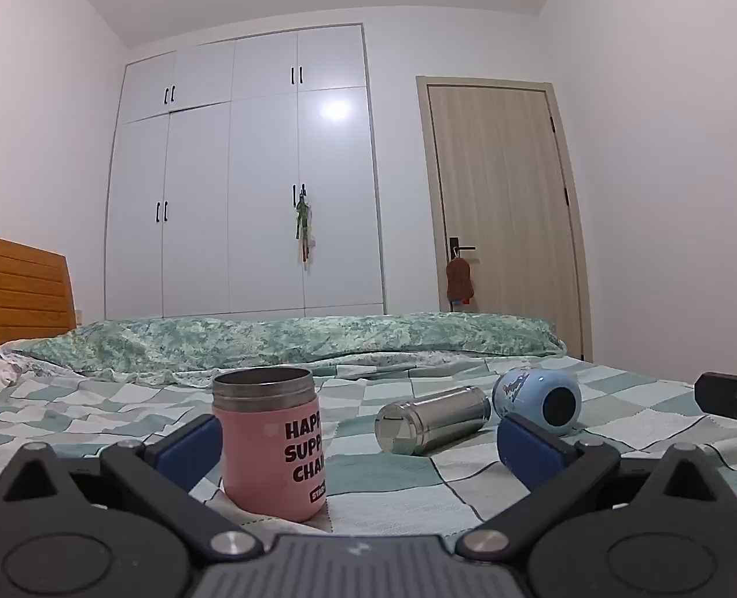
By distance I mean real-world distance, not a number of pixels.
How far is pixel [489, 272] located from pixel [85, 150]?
roughly 2.56 meters
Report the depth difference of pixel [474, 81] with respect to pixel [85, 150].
roughly 0.34 meters
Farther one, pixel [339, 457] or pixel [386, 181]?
pixel [386, 181]
